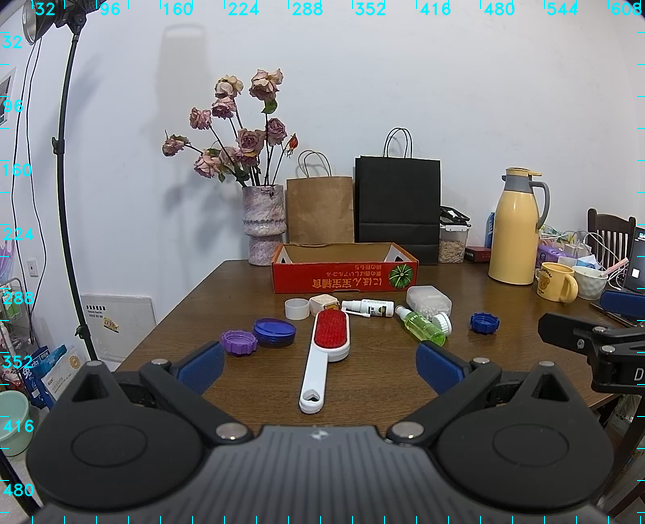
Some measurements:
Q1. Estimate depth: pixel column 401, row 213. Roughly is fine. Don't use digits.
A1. eight hundred fifty-six millimetres

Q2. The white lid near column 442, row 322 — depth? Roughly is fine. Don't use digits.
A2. four hundred forty-two millimetres

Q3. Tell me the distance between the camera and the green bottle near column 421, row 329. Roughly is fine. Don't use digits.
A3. four hundred thirty-seven millimetres

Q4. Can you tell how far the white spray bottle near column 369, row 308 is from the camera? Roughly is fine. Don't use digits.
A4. five hundred thirty-seven millimetres

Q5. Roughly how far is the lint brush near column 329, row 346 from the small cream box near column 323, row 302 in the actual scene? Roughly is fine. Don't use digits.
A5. one hundred forty-three millimetres

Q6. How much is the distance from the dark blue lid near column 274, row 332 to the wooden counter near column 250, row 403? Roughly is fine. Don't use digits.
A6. one hundred thirty-four millimetres

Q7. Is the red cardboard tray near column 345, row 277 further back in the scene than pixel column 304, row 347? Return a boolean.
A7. true

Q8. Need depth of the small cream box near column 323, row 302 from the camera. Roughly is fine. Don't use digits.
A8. five hundred thirty millimetres

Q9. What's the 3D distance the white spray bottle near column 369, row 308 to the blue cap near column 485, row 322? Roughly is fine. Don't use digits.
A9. two hundred ten millimetres

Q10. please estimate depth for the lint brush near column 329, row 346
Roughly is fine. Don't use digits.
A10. three hundred ninety-four millimetres

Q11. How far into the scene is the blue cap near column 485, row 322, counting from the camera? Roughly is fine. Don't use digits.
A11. four hundred fifty-three millimetres

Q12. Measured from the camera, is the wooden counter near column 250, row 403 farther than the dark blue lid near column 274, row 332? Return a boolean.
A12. false

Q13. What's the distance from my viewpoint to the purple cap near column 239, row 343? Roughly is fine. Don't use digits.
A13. four hundred nine millimetres

